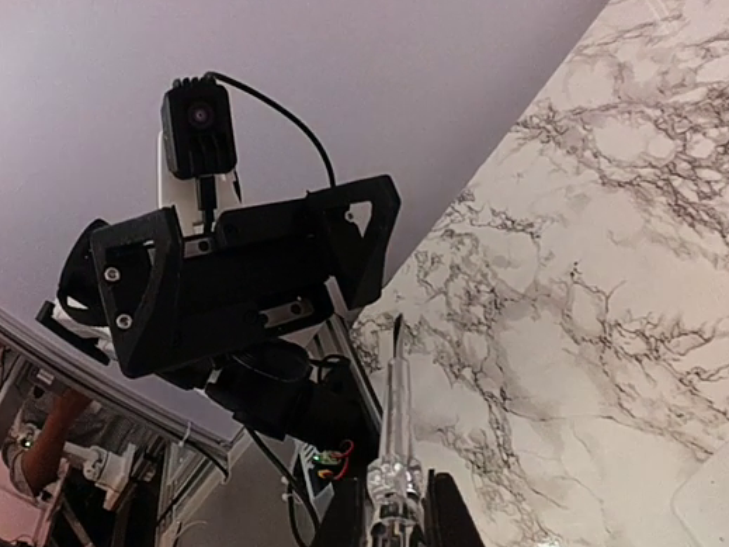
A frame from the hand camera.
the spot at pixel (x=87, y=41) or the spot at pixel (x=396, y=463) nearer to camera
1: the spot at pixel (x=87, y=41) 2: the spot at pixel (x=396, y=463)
2
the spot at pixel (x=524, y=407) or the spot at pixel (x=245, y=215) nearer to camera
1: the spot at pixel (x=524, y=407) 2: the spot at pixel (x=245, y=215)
2
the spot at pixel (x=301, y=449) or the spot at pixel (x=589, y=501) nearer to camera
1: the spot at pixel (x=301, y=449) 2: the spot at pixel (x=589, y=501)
2
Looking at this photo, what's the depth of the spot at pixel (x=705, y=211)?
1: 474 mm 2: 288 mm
2
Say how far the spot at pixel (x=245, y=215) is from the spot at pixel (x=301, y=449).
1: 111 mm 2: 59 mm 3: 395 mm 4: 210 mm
3
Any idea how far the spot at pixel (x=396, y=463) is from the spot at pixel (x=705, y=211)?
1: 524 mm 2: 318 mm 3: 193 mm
2
